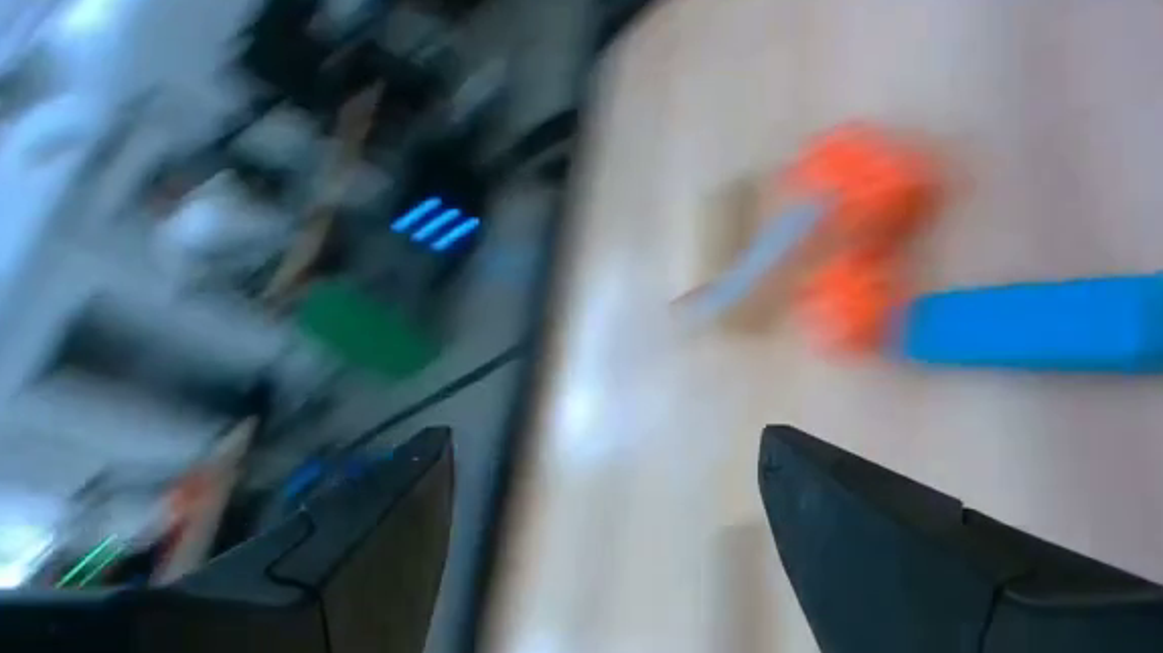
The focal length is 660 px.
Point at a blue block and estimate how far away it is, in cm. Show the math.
Pixel: (1046, 323)
Endpoints: (1040, 282), (1040, 370)
Size in the image = 370 - 282 = 88 px
True size ≈ 2.7 cm
Depth = focal length · true size / size in the image = 660 · 2.7 / 88 = 20.3 cm
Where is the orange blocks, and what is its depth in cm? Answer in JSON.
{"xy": [860, 230], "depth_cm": 26.1}
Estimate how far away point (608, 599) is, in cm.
33.1
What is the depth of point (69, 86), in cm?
282.4
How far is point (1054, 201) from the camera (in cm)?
22.0
